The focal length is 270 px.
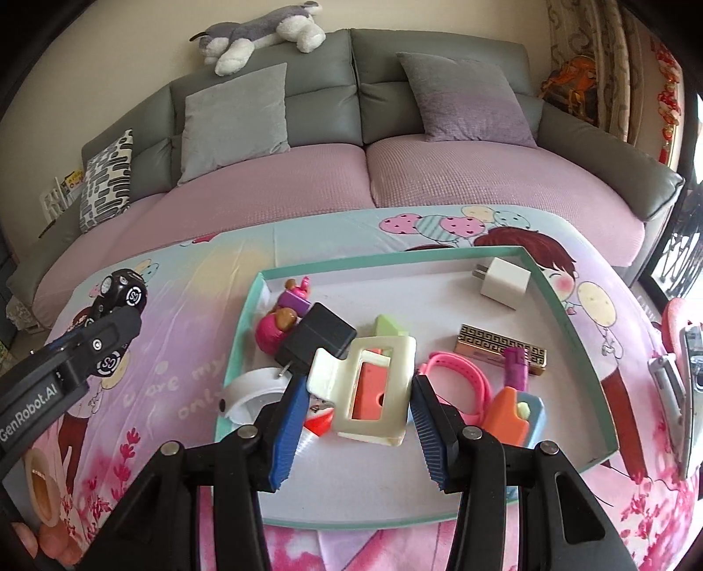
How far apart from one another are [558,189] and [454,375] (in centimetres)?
55.0

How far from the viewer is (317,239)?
1.140ft

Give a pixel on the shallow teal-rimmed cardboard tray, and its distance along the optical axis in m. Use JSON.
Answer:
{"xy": [567, 324], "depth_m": 0.188}

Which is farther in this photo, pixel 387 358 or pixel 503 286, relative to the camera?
pixel 503 286

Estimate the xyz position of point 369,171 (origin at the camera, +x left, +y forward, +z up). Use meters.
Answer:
(-0.033, 0.631, 0.359)

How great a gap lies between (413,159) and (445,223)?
0.311 metres

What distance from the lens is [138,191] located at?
80.0cm

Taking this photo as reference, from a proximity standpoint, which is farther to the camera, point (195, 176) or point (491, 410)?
point (195, 176)

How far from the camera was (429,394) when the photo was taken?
9.9 centimetres

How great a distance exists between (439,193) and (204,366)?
459 mm

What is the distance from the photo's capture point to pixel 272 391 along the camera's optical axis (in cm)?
17.1

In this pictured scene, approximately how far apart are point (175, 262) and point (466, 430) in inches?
18.05

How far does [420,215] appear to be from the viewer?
36.7 centimetres

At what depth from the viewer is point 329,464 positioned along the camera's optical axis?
16.8 centimetres

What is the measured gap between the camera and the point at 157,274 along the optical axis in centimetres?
35.3

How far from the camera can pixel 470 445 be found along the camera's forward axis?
0.069 m

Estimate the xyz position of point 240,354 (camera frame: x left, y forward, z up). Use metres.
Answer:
(0.100, 0.217, -0.038)
